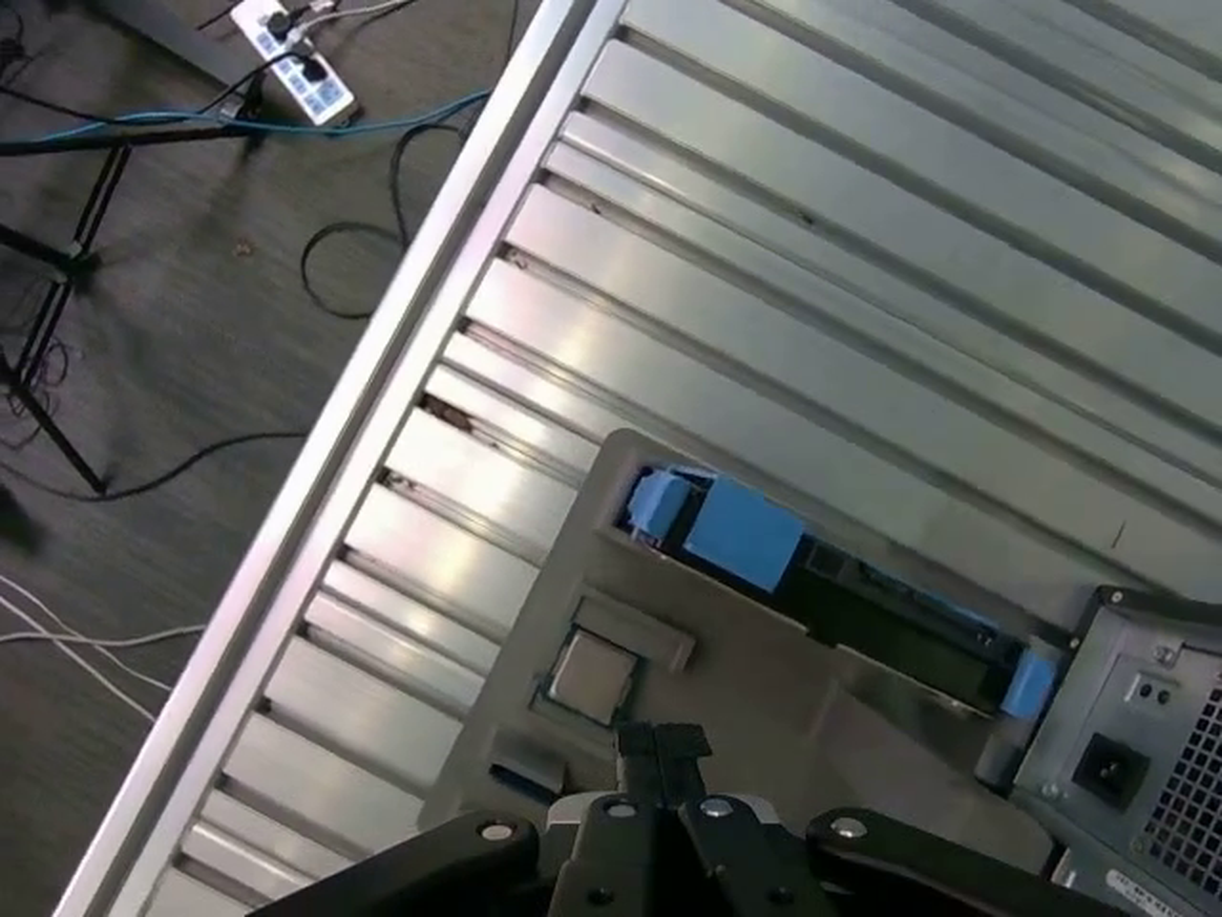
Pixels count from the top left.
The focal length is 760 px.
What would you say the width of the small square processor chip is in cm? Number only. 3.4
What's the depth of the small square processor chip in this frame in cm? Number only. 33.3
